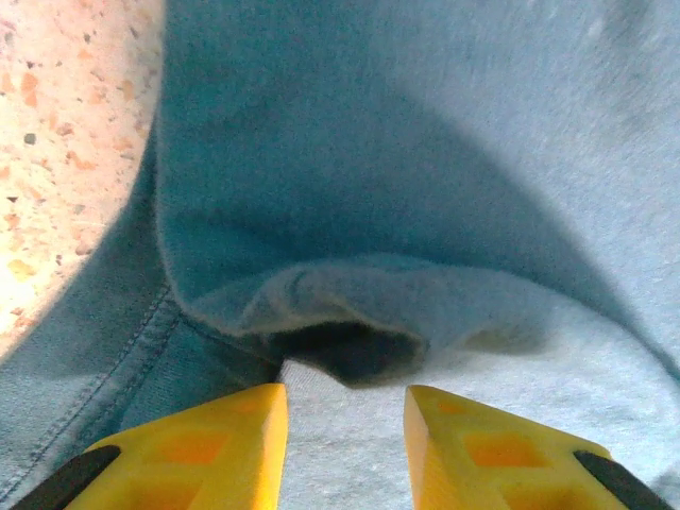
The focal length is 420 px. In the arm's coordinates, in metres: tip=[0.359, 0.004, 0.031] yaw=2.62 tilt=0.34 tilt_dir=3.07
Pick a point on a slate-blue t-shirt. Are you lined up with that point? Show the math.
Slate-blue t-shirt: pixel (425, 159)
Where the gripper would land: (334, 381)
Error right in the image ≈ 0.024 m
Error up in the image ≈ 0.053 m
Image right, in the arm's axes = (cos(yaw), sin(yaw)) = (cos(2.62), sin(2.62)) = (-0.867, 0.498)
Image up, in the arm's axes = (-sin(yaw), cos(yaw)) = (-0.498, -0.867)
Move = error right × image right + error up × image up = 0.024 × (-0.867, 0.498) + 0.053 × (-0.498, -0.867) = (-0.047, -0.034) m
New position = tip + move = (0.359, 0.004) + (-0.047, -0.034) = (0.312, -0.030) m
Length of the move = √((-0.047)² + (-0.034)²) = 0.058 m
Lined up (within 0.02 m)? 0.058 ≥ 0.02, so no
